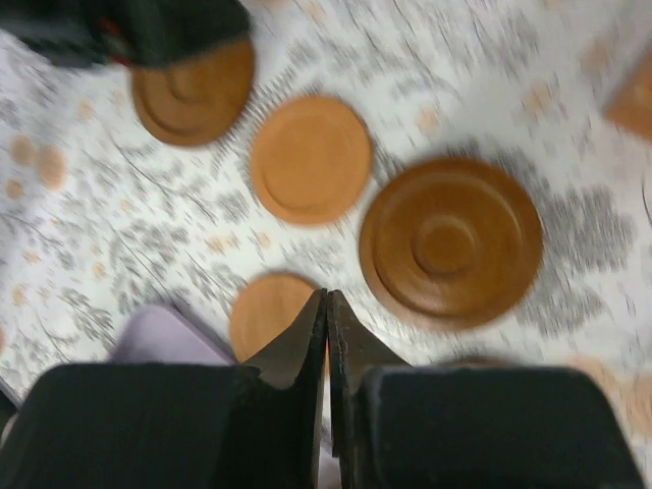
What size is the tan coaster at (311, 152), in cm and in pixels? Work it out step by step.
Real size: about 8.6 cm
Edges: (311, 96), (311, 224)
Apparent size = 224 - 96 = 128 px
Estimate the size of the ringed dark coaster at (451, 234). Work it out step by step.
Real size: about 10.7 cm
Edges: (360, 243), (542, 243)
Apparent size = 542 - 360 = 182 px
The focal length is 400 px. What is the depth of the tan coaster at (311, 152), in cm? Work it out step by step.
Distance from the camera = focal length * real size / apparent size = 400 * 8.6 / 128 = 26.9 cm
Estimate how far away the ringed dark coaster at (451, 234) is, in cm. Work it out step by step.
Distance from the camera = focal length * real size / apparent size = 400 * 10.7 / 182 = 23.5 cm
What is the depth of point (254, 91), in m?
0.288
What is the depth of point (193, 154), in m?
0.311
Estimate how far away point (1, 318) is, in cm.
40.9
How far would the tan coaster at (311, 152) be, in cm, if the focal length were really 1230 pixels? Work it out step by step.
Distance from the camera = focal length * real size / apparent size = 1230 * 8.6 / 128 = 82.6 cm
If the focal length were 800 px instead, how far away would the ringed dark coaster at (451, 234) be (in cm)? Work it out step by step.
Distance from the camera = focal length * real size / apparent size = 800 * 10.7 / 182 = 47.0 cm
